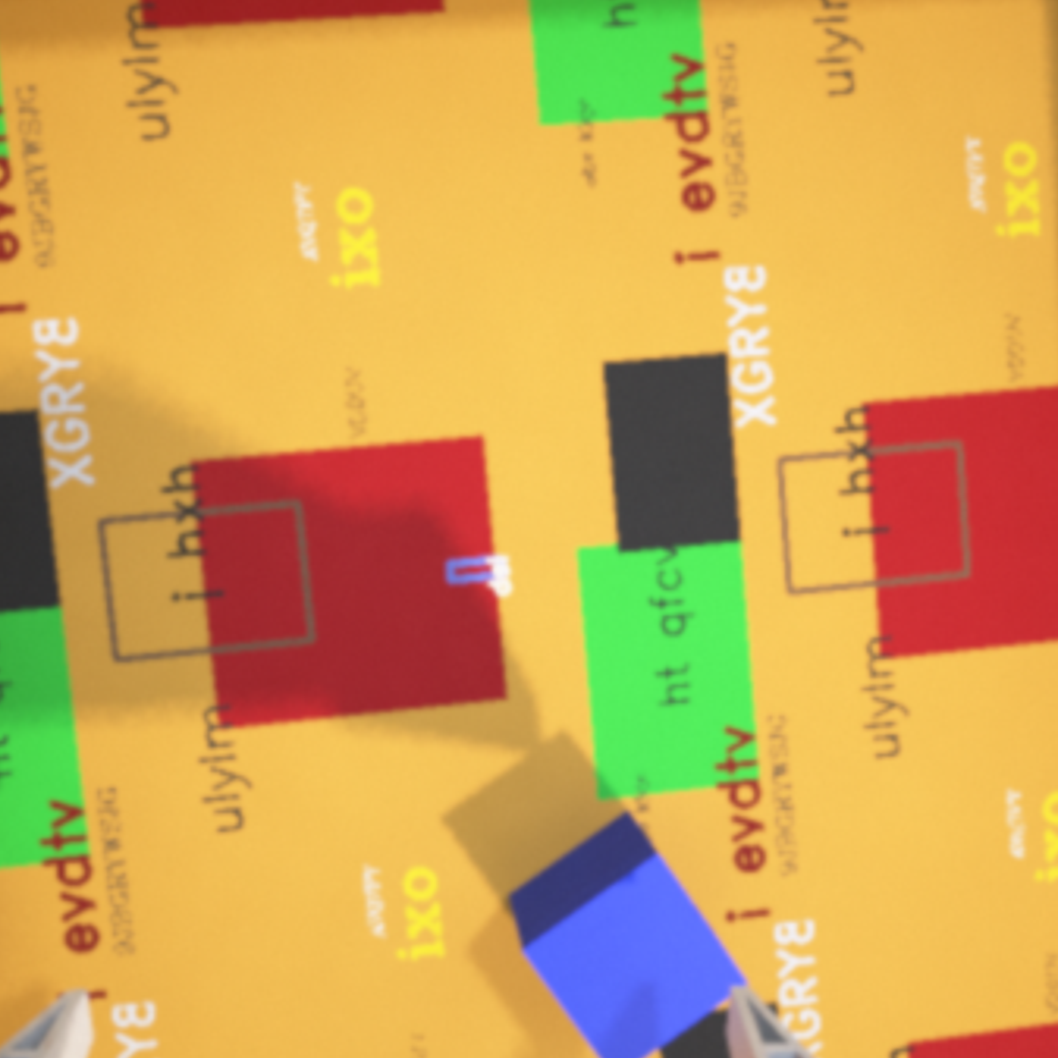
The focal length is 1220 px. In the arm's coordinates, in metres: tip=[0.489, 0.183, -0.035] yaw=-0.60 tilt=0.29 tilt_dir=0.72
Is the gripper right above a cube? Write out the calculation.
Cube: pixel (623, 943)
Going straight down, the gripper lands at: (410, 893)
Gap right in the image ≈ 0.034 m
Gap up in the image ≈ 0.000 m
Image right, in the arm's axes = (cos(yaw), sin(yaw)) = (cos(-0.60), sin(-0.60)) = (0.825, -0.565)
Image up, in the arm's axes = (-sin(yaw), cos(yaw)) = (0.565, 0.825)
Move = gap right · image right + gap up · image up = 0.034 · (0.825, -0.565) + 0.000 · (0.565, 0.825) = (0.028, -0.019) m
New position = tip + move = (0.489, 0.183) + (0.028, -0.019) = (0.517, 0.164) m
Length of the move = √(0.028² + (-0.019)²) = 0.034 m
Lined up (within 0.02 m)? 0.034 ≥ 0.02, so no
